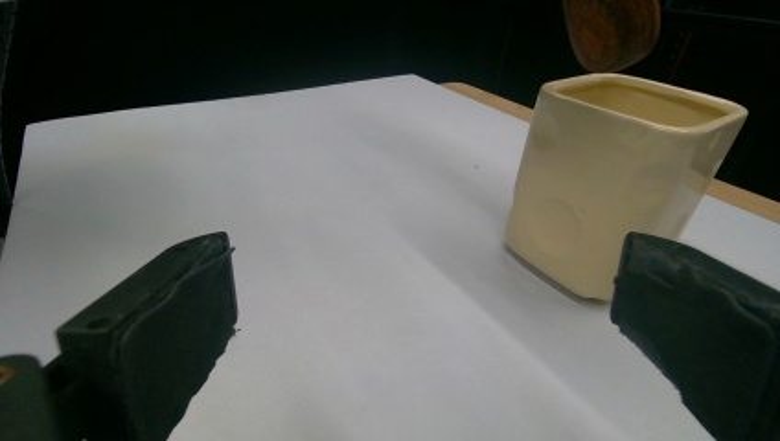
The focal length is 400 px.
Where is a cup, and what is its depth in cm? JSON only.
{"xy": [617, 173], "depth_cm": 18.5}
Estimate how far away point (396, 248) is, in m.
0.27
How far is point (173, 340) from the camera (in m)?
0.06
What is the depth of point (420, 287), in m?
0.24
